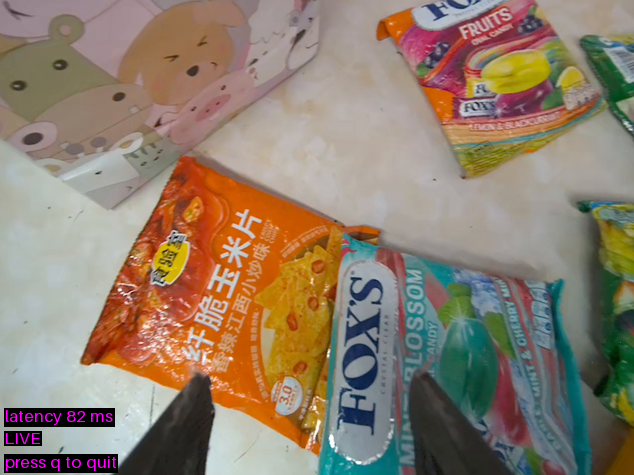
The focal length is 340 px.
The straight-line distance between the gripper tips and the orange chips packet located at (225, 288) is 5 inches.
